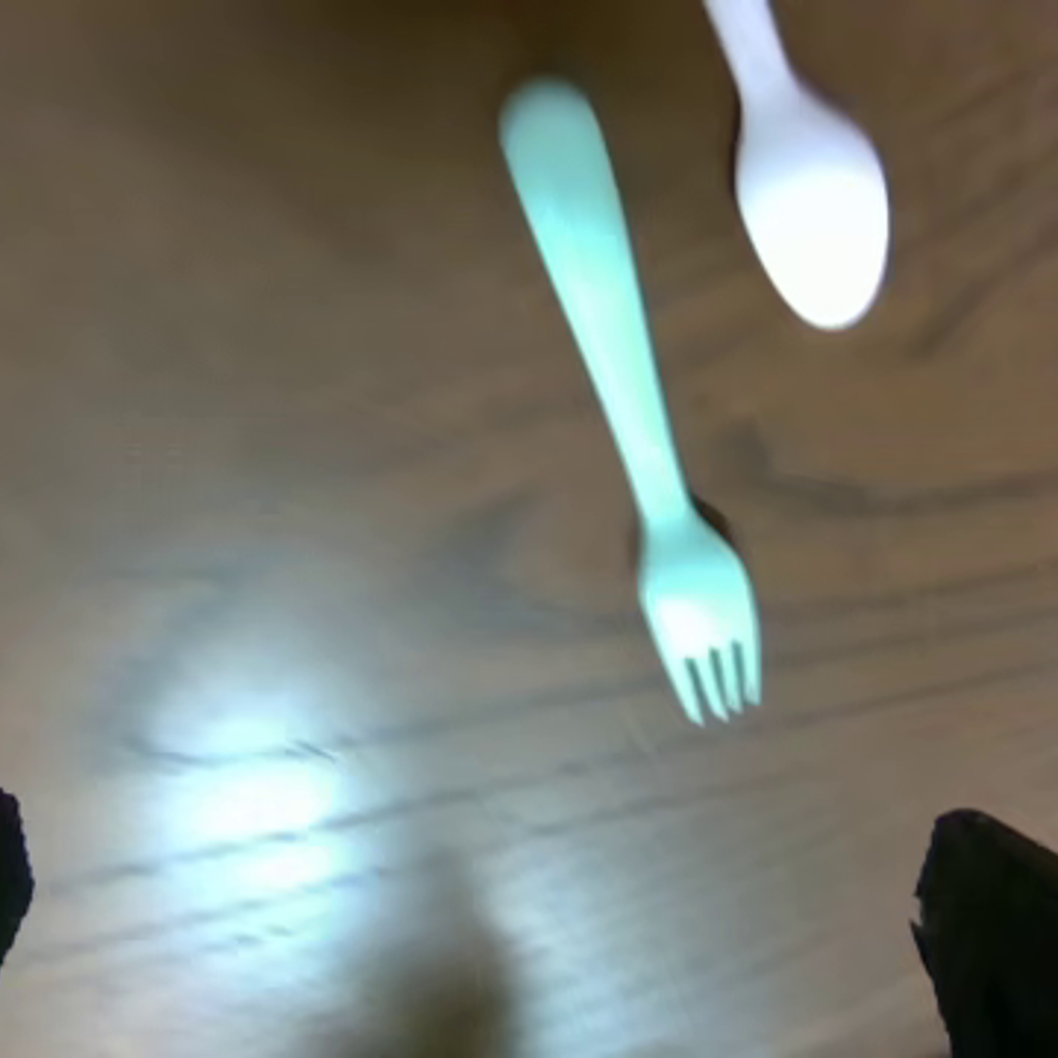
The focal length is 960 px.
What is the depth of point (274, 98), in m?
0.214
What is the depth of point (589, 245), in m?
0.222
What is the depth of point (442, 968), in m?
0.260
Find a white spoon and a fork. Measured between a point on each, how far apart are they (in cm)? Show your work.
White spoon: pixel (809, 174), depth ~ 22.0 cm
Fork: pixel (697, 592), depth ~ 23.9 cm
Offset across the image ~ 10.0 cm
Depth offset = 23.9 - 22.0 = 1.9 cm
Total distance = sqrt(offset across the image**2 + depth offset**2) = sqrt(10.0**2 + 1.9**2) = 10.2 cm
